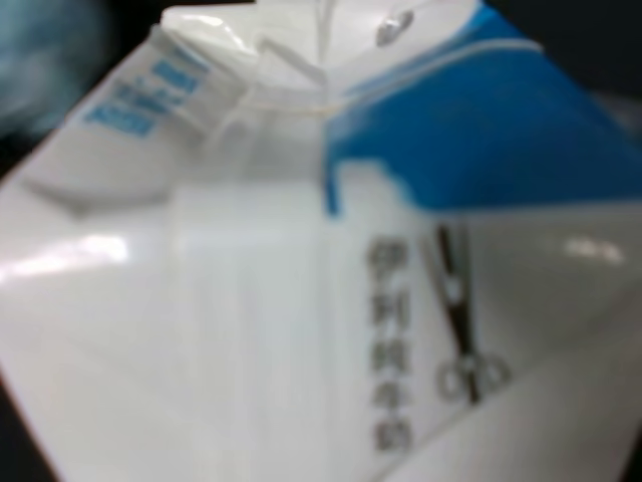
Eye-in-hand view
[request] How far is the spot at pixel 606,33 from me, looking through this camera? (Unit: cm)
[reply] ~37.9 cm
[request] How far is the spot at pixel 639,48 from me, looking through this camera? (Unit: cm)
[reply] ~37.5 cm
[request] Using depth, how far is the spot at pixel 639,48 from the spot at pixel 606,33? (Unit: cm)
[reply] ~2.2 cm
